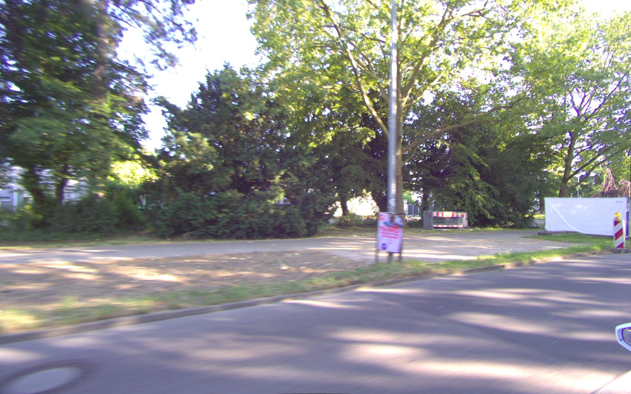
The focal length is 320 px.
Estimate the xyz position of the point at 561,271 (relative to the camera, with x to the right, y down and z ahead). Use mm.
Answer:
(6397, 1829, 8501)

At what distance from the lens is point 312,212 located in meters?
15.0

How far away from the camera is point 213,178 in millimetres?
15047

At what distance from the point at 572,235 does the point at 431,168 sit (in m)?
8.69

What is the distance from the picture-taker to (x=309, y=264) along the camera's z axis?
9193 millimetres

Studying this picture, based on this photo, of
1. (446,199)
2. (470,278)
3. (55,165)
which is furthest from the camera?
(446,199)

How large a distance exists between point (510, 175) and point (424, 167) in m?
7.19

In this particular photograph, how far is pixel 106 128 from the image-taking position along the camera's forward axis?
544 inches

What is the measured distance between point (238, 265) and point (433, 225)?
14169mm

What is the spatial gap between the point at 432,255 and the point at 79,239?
13.1 meters

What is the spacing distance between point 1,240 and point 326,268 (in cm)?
1310

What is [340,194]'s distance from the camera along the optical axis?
18.8 meters

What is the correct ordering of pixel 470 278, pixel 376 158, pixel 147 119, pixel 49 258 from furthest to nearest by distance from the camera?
pixel 376 158
pixel 147 119
pixel 49 258
pixel 470 278

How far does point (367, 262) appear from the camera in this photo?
9040 mm

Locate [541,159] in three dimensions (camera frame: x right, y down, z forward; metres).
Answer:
(20.04, -3.42, 28.98)

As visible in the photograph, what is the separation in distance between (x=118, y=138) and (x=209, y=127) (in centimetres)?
398

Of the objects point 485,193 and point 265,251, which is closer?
point 265,251

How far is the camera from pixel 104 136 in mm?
12346

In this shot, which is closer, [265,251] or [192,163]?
[265,251]

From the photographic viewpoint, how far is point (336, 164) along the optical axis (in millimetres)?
20432

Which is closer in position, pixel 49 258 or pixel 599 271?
pixel 599 271

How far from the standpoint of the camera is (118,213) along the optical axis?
15.3 m

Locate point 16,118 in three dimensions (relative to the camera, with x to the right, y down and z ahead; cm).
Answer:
(-1269, -326, 1362)
